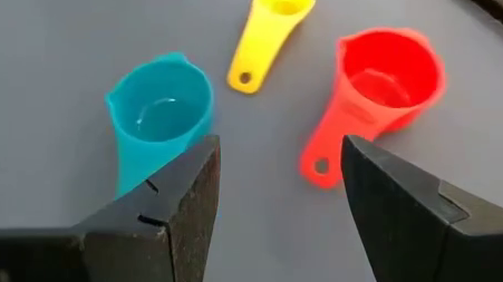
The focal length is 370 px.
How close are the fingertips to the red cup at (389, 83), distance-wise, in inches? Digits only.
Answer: 9.0
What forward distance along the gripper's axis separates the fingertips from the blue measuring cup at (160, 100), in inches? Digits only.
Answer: 7.3
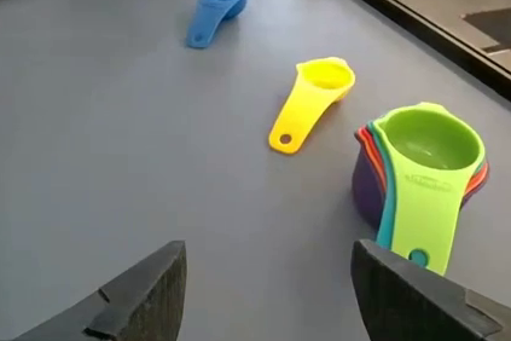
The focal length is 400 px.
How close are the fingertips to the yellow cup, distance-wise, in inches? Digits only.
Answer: 13.3
